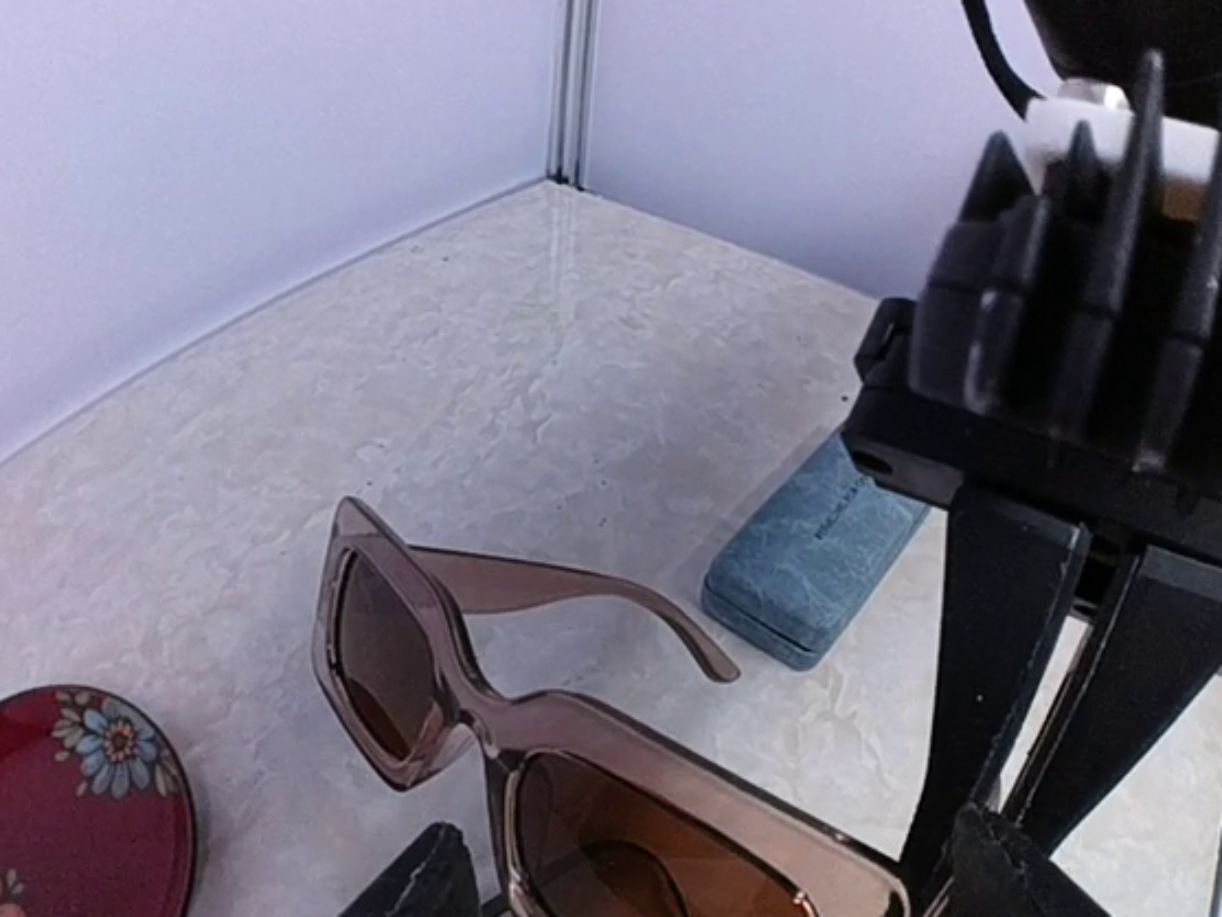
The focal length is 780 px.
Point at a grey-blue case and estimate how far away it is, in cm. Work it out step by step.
Pixel: (806, 562)
Endpoints: (757, 512), (865, 599)
Span in the image = sqrt((865 - 757)^2 + (599 - 512)^2) = 139 px
Real span ≈ 6.6 cm
Distance from the camera = focal length * real span / span in the image = 780 * 6.6 / 139 = 37.0 cm
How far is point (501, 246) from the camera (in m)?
0.626
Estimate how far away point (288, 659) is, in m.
0.310
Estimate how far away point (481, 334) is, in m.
0.523
